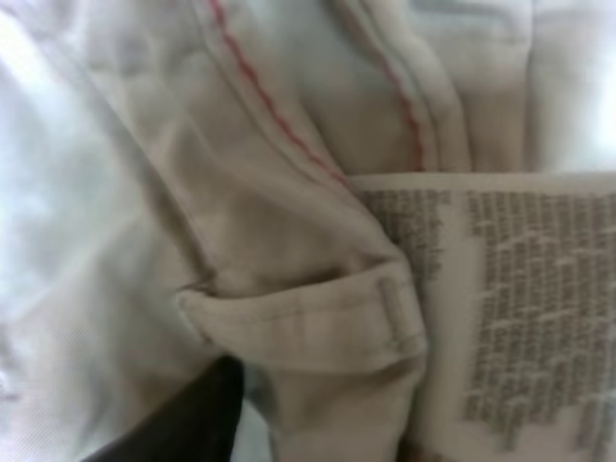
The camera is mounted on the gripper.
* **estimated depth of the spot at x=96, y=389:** 8.9 cm
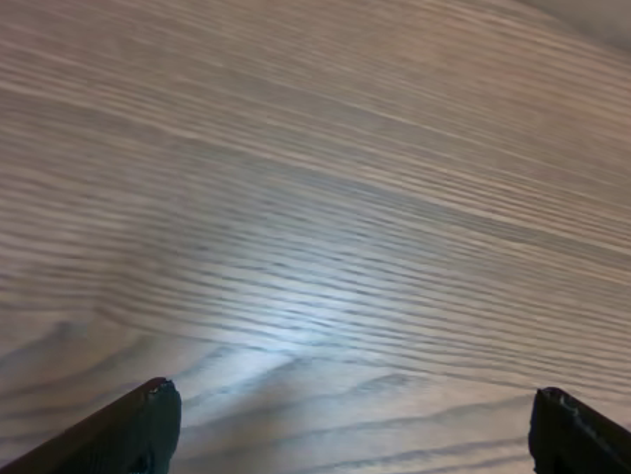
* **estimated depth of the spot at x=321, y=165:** 23.4 cm
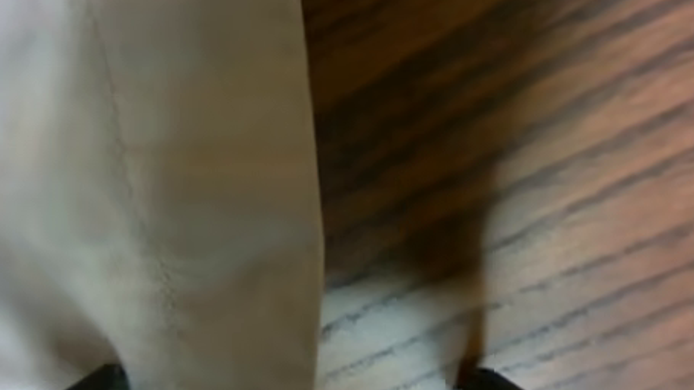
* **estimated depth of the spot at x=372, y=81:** 7.4 cm
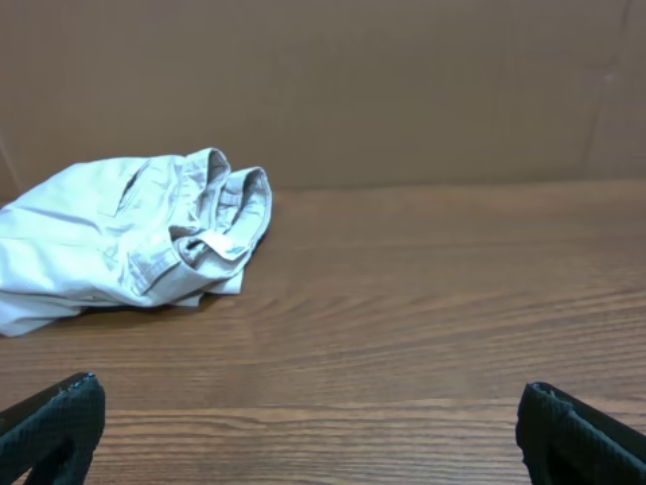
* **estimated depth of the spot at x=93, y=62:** 53.5 cm
